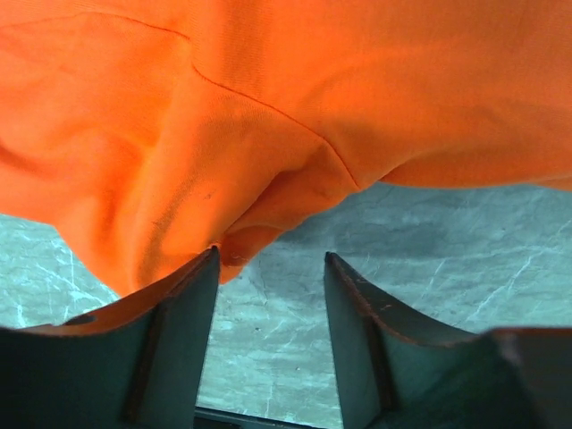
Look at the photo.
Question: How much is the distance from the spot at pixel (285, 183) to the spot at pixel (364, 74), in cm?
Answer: 4.7 centimeters

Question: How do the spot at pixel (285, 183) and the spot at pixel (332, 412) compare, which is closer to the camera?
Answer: the spot at pixel (285, 183)

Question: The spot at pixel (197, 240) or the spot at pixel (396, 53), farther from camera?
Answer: the spot at pixel (197, 240)

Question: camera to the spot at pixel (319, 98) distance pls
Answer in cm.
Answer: 11.3 centimeters

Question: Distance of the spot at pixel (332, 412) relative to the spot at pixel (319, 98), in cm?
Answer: 22.7 centimeters

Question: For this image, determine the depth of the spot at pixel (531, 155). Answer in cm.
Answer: 11.4 centimeters

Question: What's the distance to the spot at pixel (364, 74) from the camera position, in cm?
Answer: 10.8 centimeters

